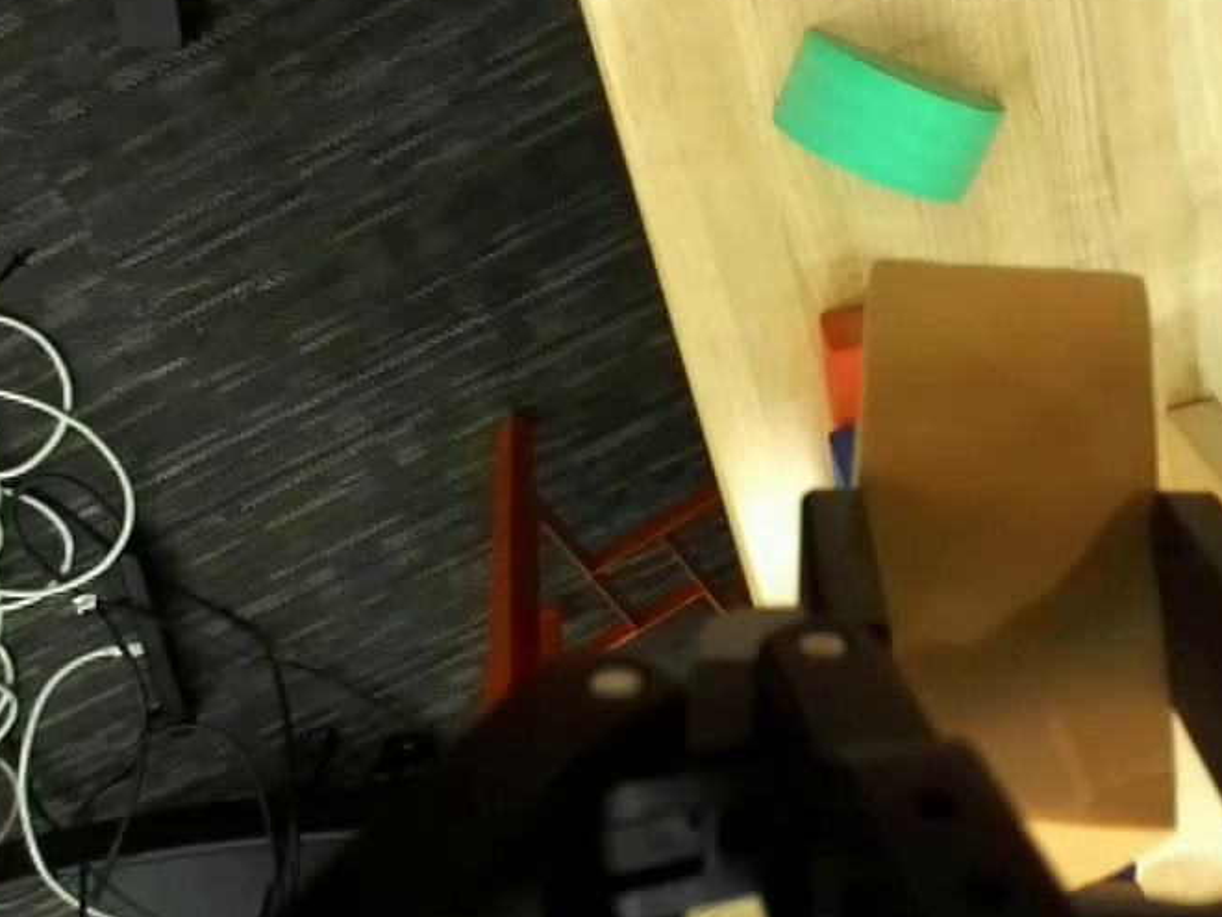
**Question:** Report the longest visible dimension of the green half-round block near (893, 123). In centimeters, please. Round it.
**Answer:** 8

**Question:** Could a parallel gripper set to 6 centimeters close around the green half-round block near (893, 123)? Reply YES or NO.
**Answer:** YES

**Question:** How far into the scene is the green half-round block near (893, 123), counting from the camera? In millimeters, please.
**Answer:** 471

